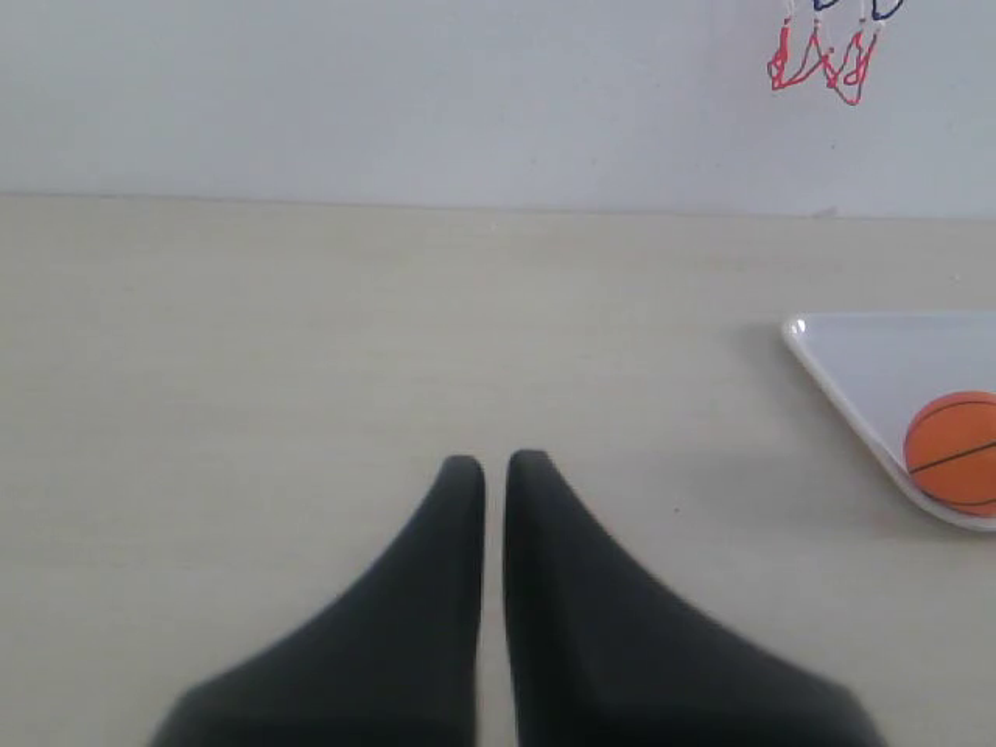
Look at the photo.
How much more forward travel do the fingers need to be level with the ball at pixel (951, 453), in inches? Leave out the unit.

9.3

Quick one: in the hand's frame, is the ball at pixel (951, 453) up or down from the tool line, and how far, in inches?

down: 4.5

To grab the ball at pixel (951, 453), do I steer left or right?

right

